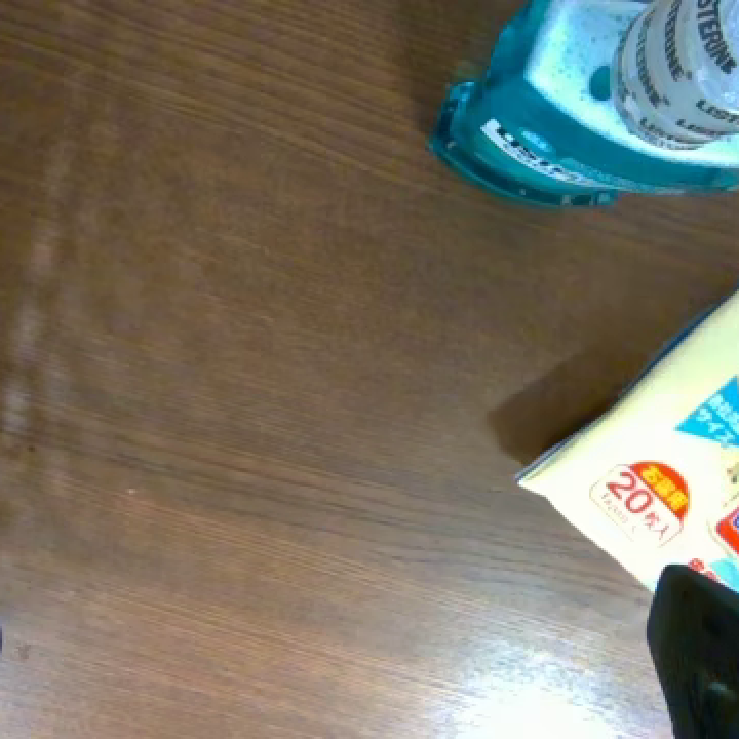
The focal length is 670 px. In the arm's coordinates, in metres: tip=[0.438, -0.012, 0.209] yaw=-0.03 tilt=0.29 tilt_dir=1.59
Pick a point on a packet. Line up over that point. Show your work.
Packet: at (733, 475)
Where the gripper would land: (332, 364)
Error right in the image ~ 0.173 m
Error up in the image ~ -0.041 m
Image right, in the arm's axes = (cos(yaw), sin(yaw)) = (cos(-0.03), sin(-0.03)) = (1.000, -0.030)
Image up, in the arm's axes = (-sin(yaw), cos(yaw)) = (0.030, 1.000)
Move = error right * image right + error up * image up = 0.173 * (1.000, -0.030) + (-0.041) * (0.030, 1.000) = (0.172, -0.046) m
Goal = tip + move = (0.438, -0.012) + (0.172, -0.046) = (0.610, -0.058) m
Length of the move = sqrt(0.172**2 + (-0.046)**2) = 0.178 m
Lined up before moving (within 0.02 m)? 0.178 >= 0.02, so no
